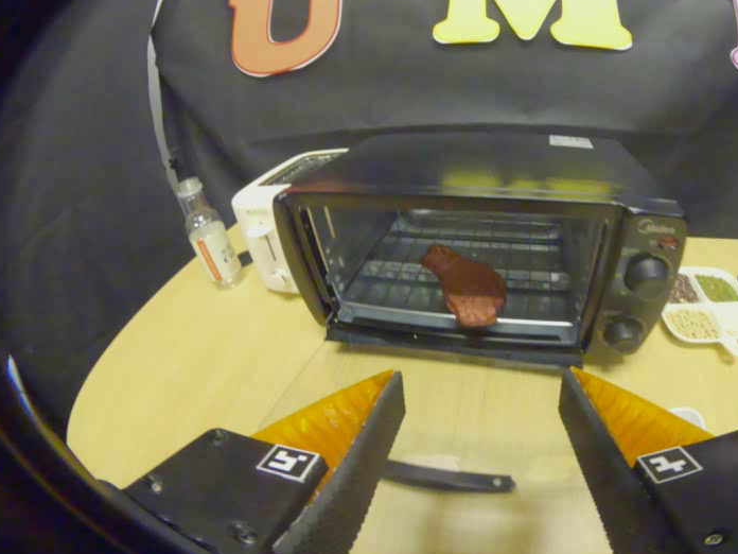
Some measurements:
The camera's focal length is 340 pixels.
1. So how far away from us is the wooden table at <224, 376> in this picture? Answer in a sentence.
The range from the camera to the wooden table at <224, 376> is 15.1 in.
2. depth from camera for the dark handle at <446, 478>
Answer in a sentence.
The dark handle at <446, 478> sits 8.8 in from the camera.
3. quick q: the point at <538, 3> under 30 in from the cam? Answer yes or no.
Yes
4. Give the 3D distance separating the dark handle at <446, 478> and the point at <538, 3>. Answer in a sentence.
As the crow flies, the dark handle at <446, 478> to the point at <538, 3> is 29.7 in.
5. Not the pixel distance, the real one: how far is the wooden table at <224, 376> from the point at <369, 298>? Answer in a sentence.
The Euclidean distance from the wooden table at <224, 376> to the point at <369, 298> measures 8.8 in.
